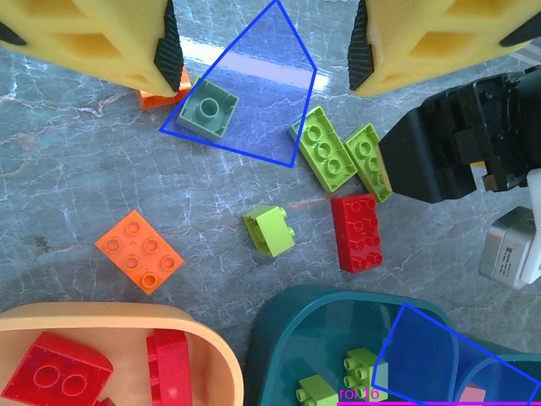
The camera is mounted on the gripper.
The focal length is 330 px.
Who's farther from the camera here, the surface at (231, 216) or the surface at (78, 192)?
the surface at (231, 216)
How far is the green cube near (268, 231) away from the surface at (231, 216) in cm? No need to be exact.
around 4 cm
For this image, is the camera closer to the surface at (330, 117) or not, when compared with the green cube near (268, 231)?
no
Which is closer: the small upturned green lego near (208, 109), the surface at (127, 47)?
the surface at (127, 47)
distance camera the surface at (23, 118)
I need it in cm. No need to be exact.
around 20 cm
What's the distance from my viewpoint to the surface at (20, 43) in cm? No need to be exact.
around 6 cm
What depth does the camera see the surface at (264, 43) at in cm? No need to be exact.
around 26 cm
